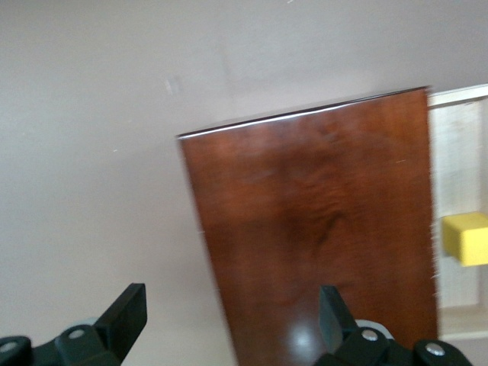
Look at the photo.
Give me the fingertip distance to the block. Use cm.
34.6 cm.
